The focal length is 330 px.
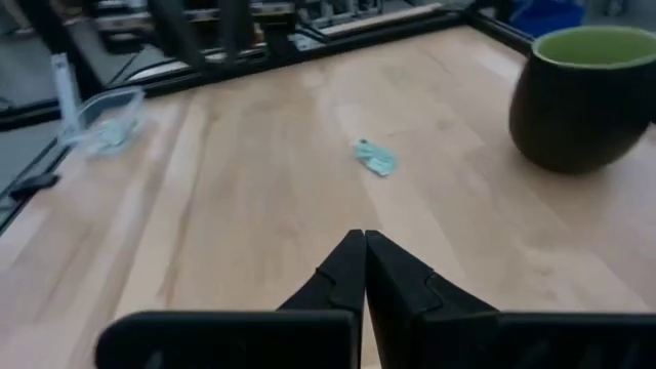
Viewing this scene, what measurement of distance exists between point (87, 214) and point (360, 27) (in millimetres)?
566

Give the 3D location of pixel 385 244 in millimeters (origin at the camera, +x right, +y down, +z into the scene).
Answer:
(16, 16, 91)

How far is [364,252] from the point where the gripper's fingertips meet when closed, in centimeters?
2.4

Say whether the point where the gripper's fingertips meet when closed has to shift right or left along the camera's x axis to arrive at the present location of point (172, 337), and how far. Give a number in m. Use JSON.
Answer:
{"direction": "left", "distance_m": 0.027}

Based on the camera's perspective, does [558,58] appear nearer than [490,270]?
No

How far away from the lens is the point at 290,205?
0.34 m

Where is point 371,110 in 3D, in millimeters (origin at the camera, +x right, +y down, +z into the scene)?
(61, -103, 454)

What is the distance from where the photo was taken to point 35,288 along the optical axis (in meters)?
0.31

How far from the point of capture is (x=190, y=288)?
10.97 inches

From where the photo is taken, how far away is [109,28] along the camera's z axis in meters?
0.28

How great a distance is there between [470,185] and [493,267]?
94 millimetres

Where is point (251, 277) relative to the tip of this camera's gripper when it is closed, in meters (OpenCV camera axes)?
(-0.073, 0.058, 0.169)

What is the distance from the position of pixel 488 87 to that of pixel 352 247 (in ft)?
1.46

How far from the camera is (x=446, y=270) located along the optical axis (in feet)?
0.84

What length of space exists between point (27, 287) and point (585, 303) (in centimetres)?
46.2

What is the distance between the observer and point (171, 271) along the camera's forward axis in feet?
0.97

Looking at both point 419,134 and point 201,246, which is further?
point 419,134

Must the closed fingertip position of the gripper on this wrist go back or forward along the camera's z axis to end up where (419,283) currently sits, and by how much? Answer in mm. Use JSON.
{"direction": "back", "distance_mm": 41}

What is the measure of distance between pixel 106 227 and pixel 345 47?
19.30 inches

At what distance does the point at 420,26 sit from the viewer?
2.064ft

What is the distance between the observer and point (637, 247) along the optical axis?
0.799 feet

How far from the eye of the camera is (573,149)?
0.28 meters

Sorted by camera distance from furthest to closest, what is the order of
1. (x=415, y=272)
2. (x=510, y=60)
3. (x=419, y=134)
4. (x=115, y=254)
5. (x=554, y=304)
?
(x=510, y=60)
(x=419, y=134)
(x=115, y=254)
(x=554, y=304)
(x=415, y=272)

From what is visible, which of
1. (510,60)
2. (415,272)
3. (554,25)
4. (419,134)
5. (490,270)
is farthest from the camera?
(554,25)

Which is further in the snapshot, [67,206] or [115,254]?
[67,206]

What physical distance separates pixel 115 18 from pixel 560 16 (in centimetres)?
274.4

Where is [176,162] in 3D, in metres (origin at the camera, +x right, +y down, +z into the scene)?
(-0.195, -0.030, 0.432)
